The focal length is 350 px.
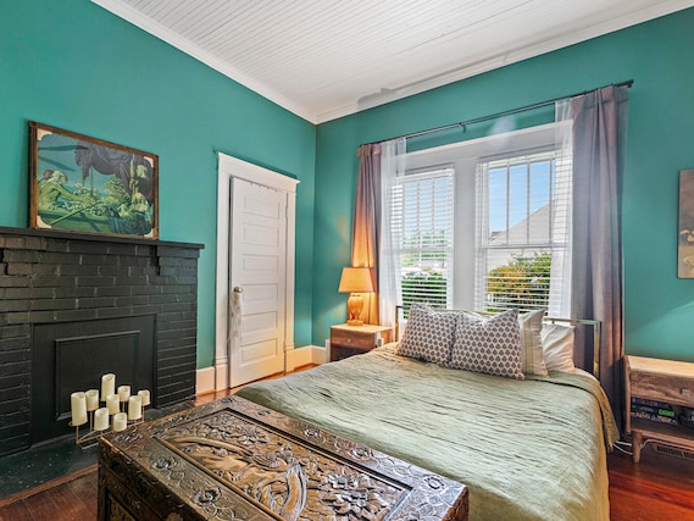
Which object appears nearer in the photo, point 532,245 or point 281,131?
point 532,245

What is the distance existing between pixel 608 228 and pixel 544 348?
0.97 meters

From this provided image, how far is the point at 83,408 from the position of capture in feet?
7.01

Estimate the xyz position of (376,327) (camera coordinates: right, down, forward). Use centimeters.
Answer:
(29, 67, 354)

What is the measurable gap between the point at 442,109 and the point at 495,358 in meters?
2.43

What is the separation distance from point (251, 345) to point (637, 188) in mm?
3511

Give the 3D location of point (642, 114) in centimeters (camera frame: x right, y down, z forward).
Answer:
(209, -104, 257)

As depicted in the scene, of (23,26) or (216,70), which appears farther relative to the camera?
(216,70)

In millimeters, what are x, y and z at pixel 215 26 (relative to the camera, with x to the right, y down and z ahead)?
(-1068, -1895, 2814)

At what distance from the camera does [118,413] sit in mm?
2242

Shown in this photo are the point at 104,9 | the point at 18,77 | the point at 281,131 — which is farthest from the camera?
the point at 281,131

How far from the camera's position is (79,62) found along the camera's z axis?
7.81 ft

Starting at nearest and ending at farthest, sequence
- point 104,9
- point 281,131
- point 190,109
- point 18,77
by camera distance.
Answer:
point 18,77 < point 104,9 < point 190,109 < point 281,131

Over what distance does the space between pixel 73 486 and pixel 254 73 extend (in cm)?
351

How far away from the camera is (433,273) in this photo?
11.5 feet

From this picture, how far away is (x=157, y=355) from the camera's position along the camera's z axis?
2.75 metres

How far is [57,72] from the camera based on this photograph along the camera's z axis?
228 cm

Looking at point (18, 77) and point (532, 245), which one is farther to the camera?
point (532, 245)

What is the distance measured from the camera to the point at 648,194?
8.31ft

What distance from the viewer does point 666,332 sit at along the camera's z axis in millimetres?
2462

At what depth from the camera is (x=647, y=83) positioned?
2565 millimetres

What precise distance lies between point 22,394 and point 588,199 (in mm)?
3929

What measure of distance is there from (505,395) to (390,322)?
70.4 inches
